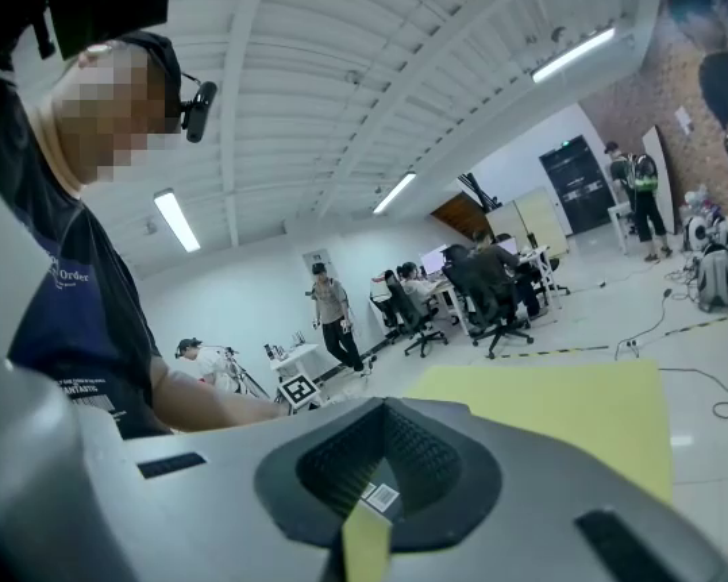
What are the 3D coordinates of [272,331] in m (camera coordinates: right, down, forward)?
(-1.486, 0.638, 3.135)

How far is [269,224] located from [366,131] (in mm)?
2366

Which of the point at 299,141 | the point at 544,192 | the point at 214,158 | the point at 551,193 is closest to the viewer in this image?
the point at 214,158

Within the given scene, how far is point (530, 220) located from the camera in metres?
4.104

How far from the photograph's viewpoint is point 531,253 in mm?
1699

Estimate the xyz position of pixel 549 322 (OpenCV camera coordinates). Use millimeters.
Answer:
(1927, 308, 1628)

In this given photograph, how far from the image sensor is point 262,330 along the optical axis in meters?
3.075

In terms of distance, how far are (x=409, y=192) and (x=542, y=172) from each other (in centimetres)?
504.4

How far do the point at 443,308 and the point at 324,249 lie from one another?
244.5 centimetres

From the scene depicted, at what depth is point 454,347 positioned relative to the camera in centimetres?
231.1

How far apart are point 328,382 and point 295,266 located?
2079 millimetres

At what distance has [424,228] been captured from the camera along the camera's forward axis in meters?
5.293

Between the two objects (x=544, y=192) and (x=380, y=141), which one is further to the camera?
(x=544, y=192)

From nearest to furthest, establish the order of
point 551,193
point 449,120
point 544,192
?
point 449,120 → point 544,192 → point 551,193

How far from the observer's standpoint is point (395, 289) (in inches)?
99.63

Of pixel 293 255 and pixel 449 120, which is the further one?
pixel 293 255

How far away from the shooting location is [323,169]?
106.67 inches

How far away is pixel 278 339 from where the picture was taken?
123.90 inches

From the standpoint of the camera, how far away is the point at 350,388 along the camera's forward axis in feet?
8.579

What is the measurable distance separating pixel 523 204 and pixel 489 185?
7.107ft

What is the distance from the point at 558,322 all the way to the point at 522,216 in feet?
13.545

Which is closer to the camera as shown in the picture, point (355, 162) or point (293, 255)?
point (355, 162)

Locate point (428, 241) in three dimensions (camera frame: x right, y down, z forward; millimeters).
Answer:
(1718, -1357, 5221)
